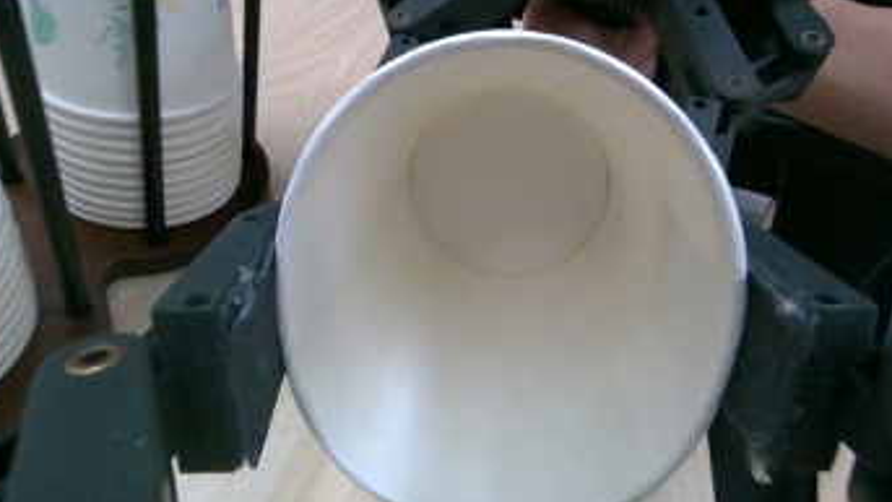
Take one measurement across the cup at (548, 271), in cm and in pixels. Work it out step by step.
True span ≈ 6.4 cm
Endpoints: (279, 271), (745, 271)
Span in the image = 745 - 279 = 466 px
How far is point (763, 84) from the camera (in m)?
0.147
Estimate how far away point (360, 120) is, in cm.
8.1
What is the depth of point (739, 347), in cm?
7.8
